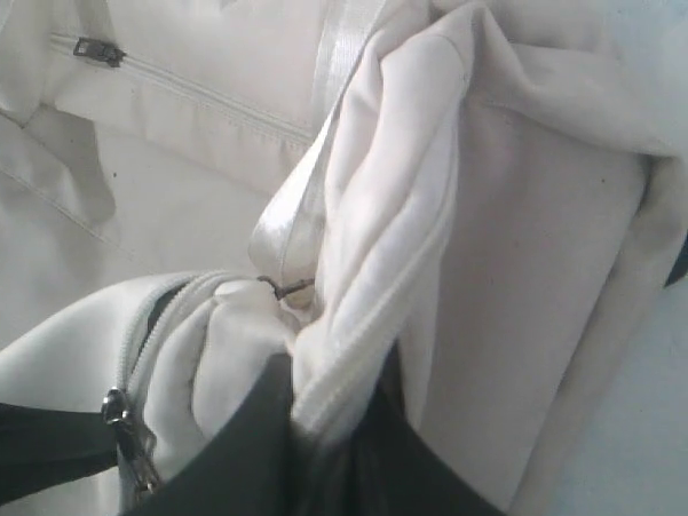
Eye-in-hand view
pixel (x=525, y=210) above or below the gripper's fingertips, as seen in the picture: Above
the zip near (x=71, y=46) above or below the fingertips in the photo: Above
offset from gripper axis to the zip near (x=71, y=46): 140 millimetres to the left / 68 millimetres up
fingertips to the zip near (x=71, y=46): 292 millimetres
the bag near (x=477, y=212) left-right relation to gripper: Right
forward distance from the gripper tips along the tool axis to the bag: 80 millimetres
